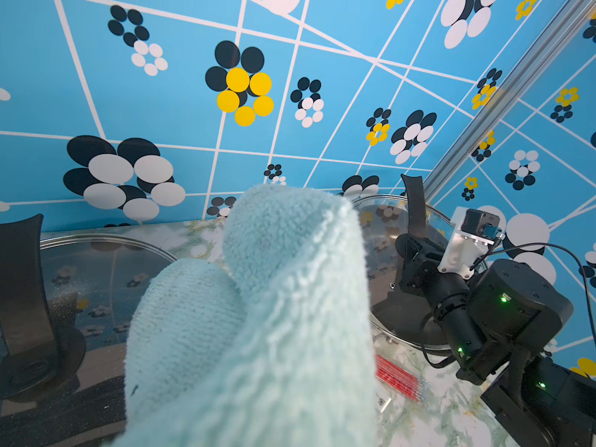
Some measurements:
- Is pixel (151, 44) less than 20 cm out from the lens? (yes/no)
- No
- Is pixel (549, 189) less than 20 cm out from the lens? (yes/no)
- No
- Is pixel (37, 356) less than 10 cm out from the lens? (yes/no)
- No
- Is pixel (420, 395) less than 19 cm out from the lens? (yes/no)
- No
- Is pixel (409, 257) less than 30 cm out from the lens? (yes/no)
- No
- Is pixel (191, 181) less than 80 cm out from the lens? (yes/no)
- Yes
